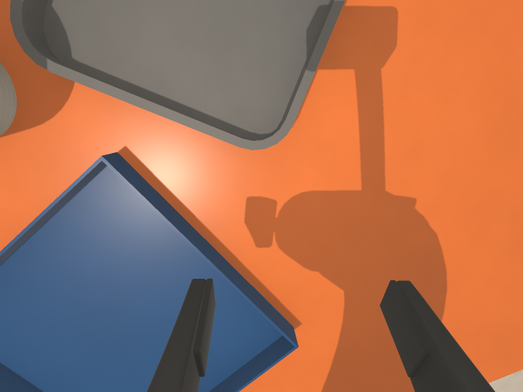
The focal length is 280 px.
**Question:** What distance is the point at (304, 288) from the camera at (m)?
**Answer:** About 0.214 m

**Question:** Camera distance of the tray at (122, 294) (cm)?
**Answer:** About 20.1 cm

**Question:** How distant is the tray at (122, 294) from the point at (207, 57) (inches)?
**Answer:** About 6.7 in

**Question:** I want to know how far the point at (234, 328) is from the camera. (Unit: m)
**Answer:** About 0.215 m

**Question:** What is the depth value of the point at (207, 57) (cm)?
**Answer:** About 16.6 cm

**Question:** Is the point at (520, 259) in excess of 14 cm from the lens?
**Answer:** Yes

